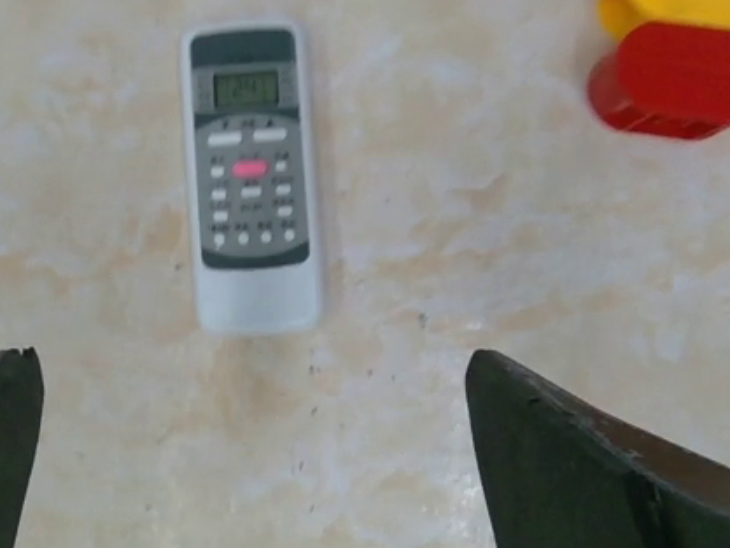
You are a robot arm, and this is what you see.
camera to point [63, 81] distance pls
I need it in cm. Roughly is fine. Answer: Around 33 centimetres.
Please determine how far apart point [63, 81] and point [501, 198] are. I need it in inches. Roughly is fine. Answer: About 8 inches apart.
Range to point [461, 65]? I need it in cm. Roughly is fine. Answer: 34 centimetres from the camera.
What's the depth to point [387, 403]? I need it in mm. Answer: Roughly 330 millimetres from the viewpoint.
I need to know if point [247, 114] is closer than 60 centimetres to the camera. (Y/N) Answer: Y
